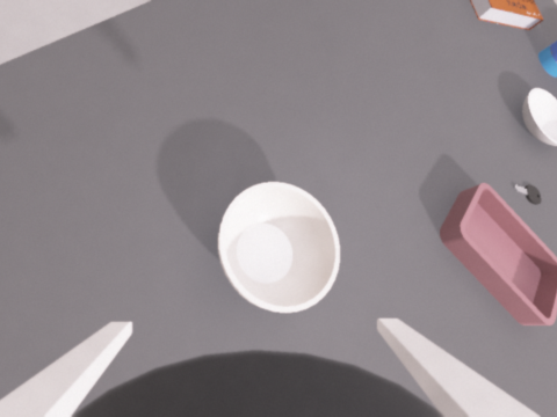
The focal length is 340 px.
Kindly provide the distance between the bowl @ <279, 247> and the key @ <529, 194>.
a. 0.621 m b. 0.317 m

b

Judge whether the surface at <43, 83> lies more than 0.08 m away from the camera.
a. Yes b. No

a

At what distance from the camera does the bowl @ <279, 247> appear?
a. 0.235 m b. 0.159 m c. 0.108 m

a

